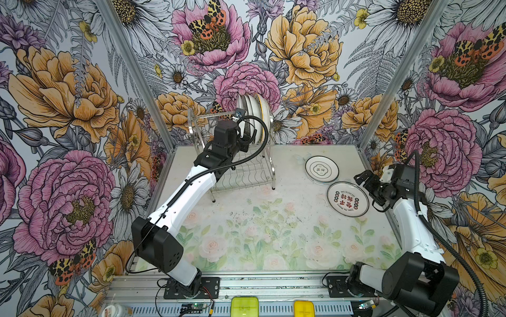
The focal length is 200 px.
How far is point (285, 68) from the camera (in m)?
0.92
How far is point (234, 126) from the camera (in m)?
0.57
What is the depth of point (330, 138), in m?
1.25
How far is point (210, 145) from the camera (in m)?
0.60
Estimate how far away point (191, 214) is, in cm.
94.9
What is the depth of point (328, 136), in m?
1.24
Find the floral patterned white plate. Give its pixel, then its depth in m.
(344, 197), 1.008 m
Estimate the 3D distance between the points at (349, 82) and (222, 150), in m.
0.76
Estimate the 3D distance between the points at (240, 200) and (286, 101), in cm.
56.1
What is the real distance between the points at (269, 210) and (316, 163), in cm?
39.0
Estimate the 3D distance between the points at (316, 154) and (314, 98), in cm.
33.1
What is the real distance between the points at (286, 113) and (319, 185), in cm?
42.6
